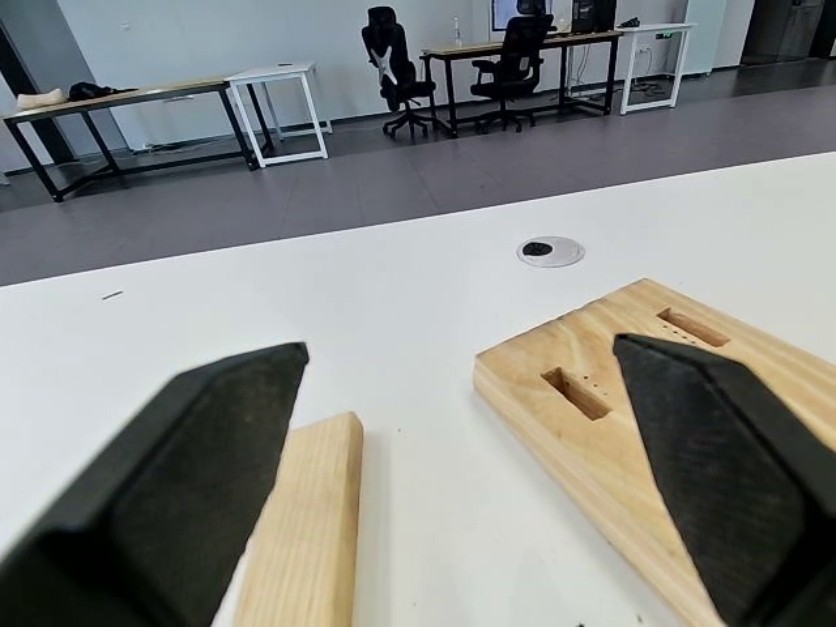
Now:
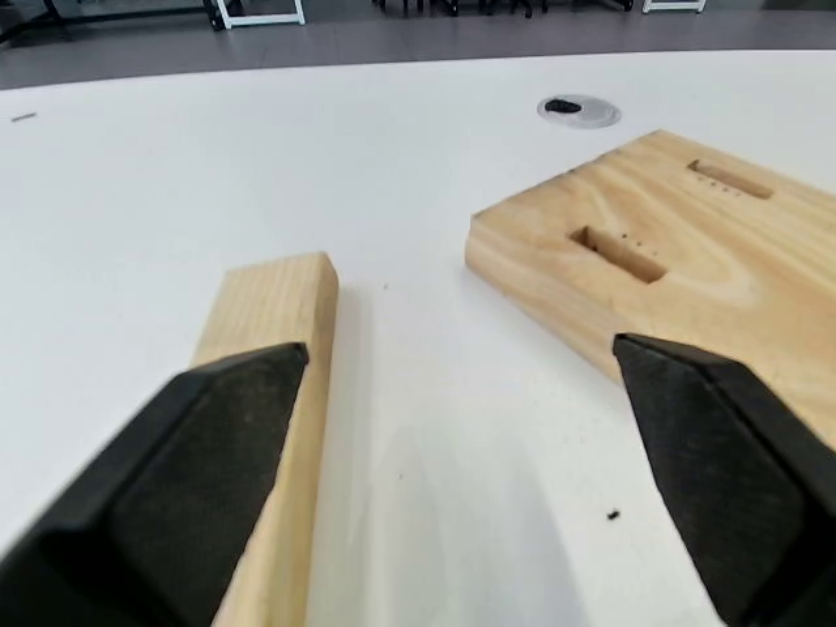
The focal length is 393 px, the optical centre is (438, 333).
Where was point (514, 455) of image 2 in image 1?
[504, 579]
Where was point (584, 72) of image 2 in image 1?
[554, 215]
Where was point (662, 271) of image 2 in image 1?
[607, 410]
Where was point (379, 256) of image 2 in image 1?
[392, 401]
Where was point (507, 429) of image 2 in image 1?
[498, 555]
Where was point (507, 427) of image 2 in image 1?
[498, 554]
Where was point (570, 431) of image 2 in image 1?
[549, 555]
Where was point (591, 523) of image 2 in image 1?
out of view
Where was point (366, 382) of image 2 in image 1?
[384, 518]
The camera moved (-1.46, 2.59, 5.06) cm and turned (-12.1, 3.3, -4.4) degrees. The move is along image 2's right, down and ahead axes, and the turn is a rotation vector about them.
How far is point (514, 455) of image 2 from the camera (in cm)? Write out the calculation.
Match in image 1: (504, 579)
Lens distortion: small
Without the rotation = (504, 579) rotated by (12.1, -3.3, 4.4) degrees = (461, 477)
Parallax in x = 461 - 514 = -53 px
Pixels from centre = 461 - 438 = 23 px
Depth = (focal length * move right - pixels from centre * move ahead) / parallax = (393 * (-1.46) - 23 * 5.06) / (-53) = (-573.78 - 116.38) / (-53) = -690.16 / (-53) = 13.0 cm
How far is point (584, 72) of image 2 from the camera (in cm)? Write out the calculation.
Match in image 1: (554, 215)
Lens distortion: small
Without the rotation = (554, 215) rotated by (12.1, -3.3, 4.4) degrees = (551, 129)
Parallax in y = 129 - 72 = 57 px
Pixels from centre = 129 - 333 = -204 px
Depth = (focal length * move down - pixels from centre * move ahead) / parallax = (393 * 2.59 - (-204) * 5.06) / 57 = (1017.87 - (-1032.24)) / 57 = 2050.11 / 57 = 36.0 cm
